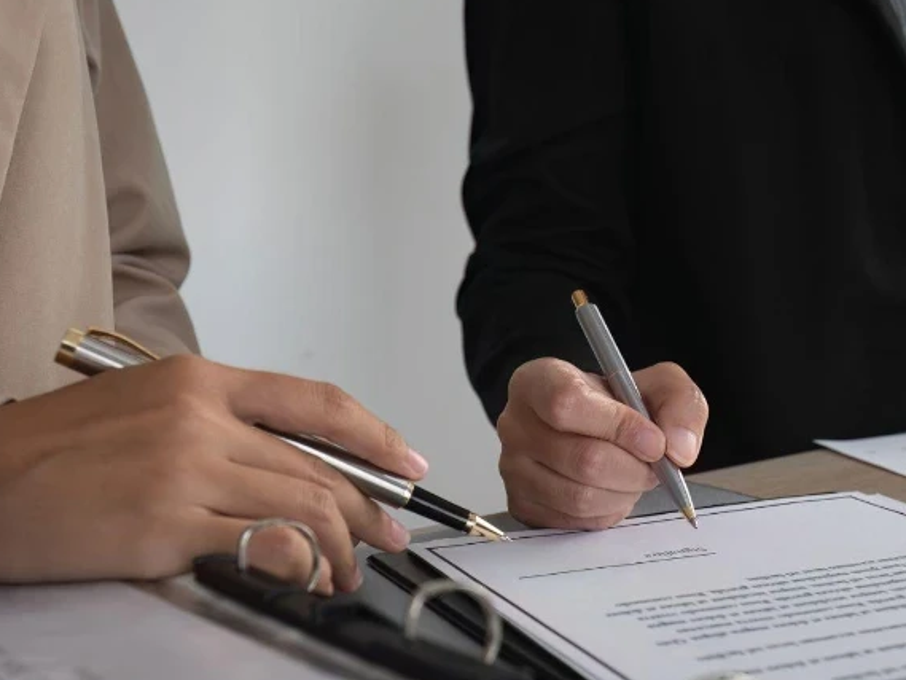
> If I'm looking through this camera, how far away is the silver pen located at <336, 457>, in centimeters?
Somewhere near 50.5 cm.
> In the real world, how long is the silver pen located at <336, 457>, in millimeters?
142 mm.
